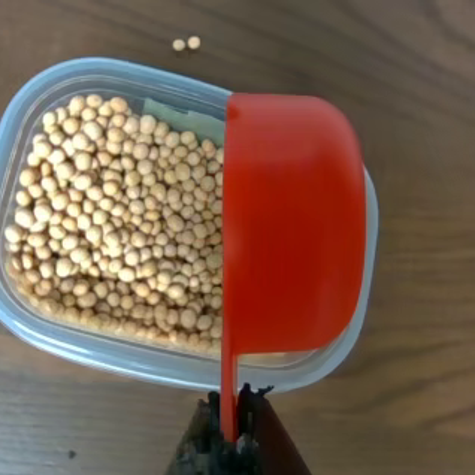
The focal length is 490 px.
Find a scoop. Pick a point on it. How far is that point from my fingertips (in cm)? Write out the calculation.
Where the fingertips would meet: pixel (218, 444), depth ~ 9.5 cm
Scoop: pixel (295, 203), depth ~ 9.2 cm
Ahead = object depth - fingertip depth = 9.2 - 9.5 = -0.3 cm
Right of the fingertips ~ 1.5 cm
Down from the fingertips ~ -4.7 cm
Distance = sqrt(ahead**2 + right**2 + down**2) = sqrt((-0.3)**2 + 1.5**2 + (-4.7)**2) = 4.9 cm
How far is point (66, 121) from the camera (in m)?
0.194
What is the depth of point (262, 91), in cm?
28.9
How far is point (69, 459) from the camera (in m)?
0.240
